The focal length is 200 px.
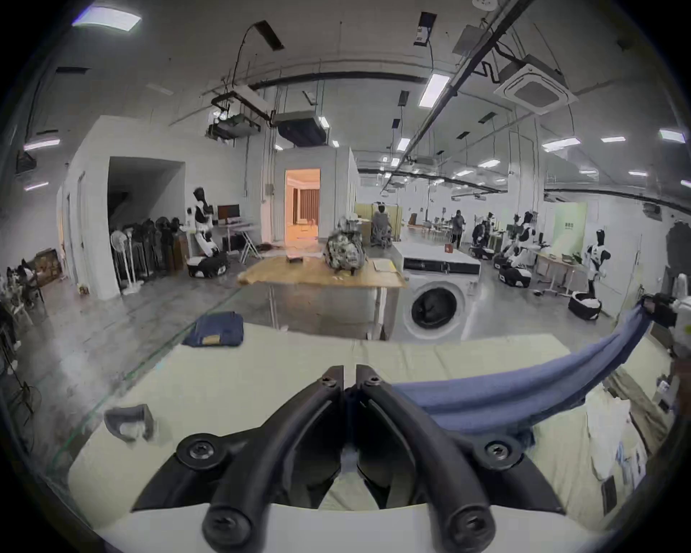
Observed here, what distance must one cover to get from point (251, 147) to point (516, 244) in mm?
7179

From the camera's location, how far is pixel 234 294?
266.1cm

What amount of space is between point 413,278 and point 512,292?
3315 mm

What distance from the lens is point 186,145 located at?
3.021 metres

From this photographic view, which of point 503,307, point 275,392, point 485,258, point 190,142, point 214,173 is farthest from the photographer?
point 485,258

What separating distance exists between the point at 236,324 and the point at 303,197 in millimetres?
6113

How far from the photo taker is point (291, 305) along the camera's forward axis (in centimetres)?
256.3

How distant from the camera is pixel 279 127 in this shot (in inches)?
157.85

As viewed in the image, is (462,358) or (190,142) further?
(190,142)

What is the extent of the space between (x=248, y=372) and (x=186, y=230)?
3.303m

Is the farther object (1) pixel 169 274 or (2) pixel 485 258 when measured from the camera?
(2) pixel 485 258

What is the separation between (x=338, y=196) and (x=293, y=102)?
361.5 centimetres

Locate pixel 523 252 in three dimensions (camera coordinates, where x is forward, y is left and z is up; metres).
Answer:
(3.141, -3.644, 0.502)

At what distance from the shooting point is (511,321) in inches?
86.17

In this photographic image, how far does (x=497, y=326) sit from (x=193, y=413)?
115.77 inches

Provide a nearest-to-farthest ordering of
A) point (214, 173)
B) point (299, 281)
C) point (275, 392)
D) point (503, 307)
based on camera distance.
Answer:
point (275, 392)
point (299, 281)
point (503, 307)
point (214, 173)

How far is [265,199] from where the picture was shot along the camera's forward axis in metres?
5.428

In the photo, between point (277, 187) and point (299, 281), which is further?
point (277, 187)

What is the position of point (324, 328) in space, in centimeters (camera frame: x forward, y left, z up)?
(209.7, 22.4, -54.3)

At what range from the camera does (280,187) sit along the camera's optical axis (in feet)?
19.016

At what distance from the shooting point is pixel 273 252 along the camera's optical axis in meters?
4.988

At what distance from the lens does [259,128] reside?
4413 mm

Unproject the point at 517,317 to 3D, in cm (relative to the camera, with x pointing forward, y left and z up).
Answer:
(226.6, -249.8, -58.7)
